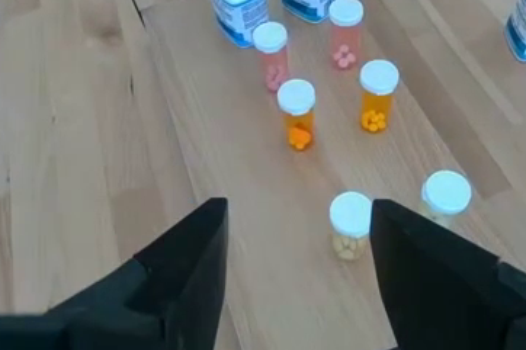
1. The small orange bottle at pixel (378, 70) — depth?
334 millimeters
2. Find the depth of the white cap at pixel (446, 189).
282 millimeters
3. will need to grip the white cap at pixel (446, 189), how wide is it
28 millimeters
